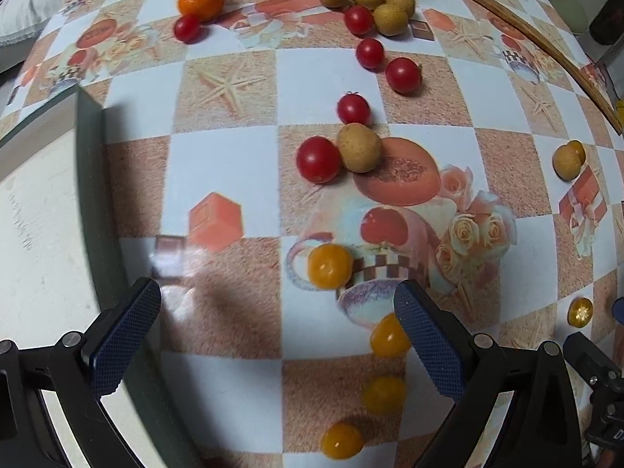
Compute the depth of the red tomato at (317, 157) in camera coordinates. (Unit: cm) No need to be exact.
about 13 cm
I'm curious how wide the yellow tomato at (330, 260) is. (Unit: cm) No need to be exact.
about 2 cm
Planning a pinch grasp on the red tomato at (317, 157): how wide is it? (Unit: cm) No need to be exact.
about 2 cm
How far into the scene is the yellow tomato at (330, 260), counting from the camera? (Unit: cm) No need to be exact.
about 12 cm
